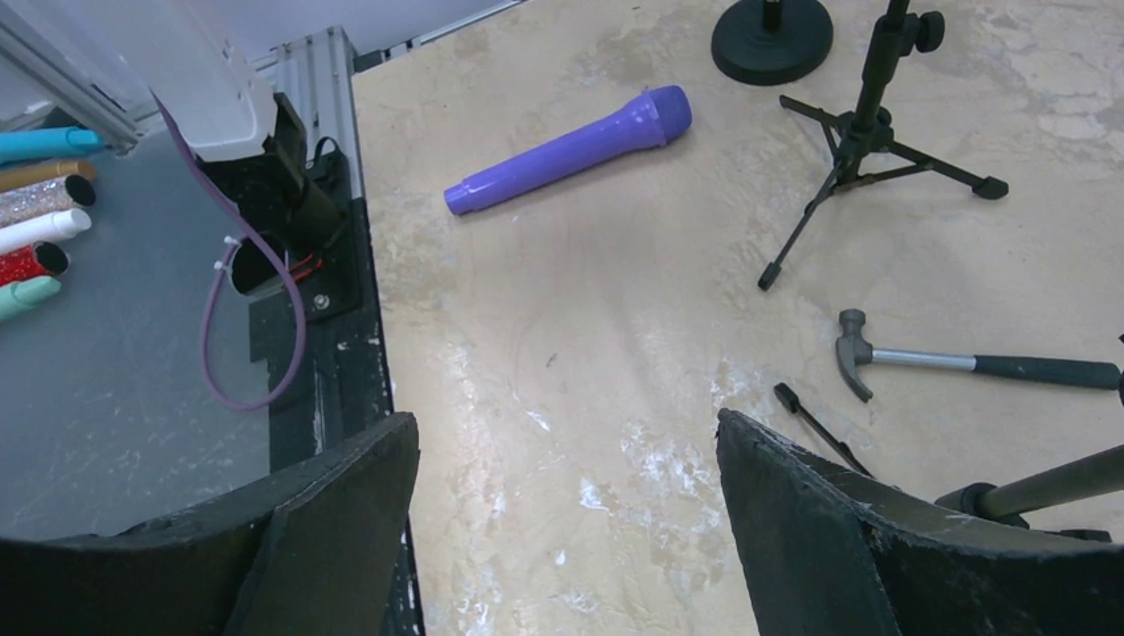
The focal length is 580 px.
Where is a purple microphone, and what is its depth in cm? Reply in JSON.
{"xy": [650, 122], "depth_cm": 49.3}
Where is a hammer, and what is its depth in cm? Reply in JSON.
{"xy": [1039, 370], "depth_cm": 37.0}
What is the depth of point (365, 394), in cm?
49.1
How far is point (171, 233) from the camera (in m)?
0.625
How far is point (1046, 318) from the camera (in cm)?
39.3
